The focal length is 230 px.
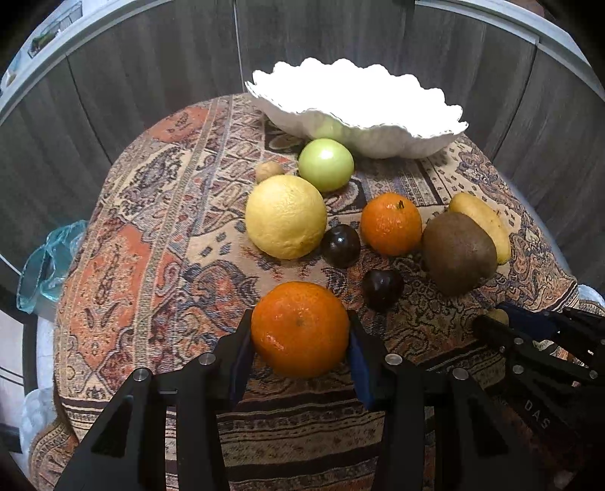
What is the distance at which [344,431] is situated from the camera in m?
0.10

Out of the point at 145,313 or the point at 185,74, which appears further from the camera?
the point at 185,74

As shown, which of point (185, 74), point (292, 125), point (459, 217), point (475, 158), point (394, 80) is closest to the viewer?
point (459, 217)

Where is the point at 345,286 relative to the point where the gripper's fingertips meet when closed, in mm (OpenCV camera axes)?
(31, -14, 25)

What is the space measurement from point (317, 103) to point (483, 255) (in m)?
0.31

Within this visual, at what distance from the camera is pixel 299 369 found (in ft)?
0.29

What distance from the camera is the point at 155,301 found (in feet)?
0.47

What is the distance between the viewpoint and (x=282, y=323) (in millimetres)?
91

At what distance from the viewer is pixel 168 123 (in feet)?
1.00

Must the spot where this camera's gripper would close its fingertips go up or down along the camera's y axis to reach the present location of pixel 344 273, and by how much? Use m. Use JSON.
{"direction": "up", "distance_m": 0.023}

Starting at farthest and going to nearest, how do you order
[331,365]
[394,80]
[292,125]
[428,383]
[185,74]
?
[185,74], [394,80], [292,125], [331,365], [428,383]

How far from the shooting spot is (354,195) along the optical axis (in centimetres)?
20.4

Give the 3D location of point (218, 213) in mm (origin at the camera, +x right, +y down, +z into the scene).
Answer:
(-70, -37, 189)

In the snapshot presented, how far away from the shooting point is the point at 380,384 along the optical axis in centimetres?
6.7

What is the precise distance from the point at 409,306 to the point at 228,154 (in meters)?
0.24

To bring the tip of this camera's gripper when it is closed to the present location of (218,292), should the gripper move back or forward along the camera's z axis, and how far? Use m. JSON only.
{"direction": "forward", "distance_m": 0.019}

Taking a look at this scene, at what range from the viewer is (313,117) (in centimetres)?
17.1

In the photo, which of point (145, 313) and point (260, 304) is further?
point (145, 313)

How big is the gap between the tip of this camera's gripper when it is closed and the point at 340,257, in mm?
50

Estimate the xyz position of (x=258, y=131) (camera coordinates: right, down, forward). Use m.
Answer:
(-0.053, -0.162, 0.267)

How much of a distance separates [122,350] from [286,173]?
21.3 centimetres

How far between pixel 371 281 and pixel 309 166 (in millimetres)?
105

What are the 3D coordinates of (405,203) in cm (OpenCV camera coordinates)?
(7.5, -3.7, 15.0)

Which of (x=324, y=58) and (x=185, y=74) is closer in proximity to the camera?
(x=185, y=74)

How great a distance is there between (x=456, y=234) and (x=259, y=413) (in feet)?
0.54

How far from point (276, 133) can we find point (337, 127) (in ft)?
0.39

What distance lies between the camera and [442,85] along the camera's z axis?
1.186 feet
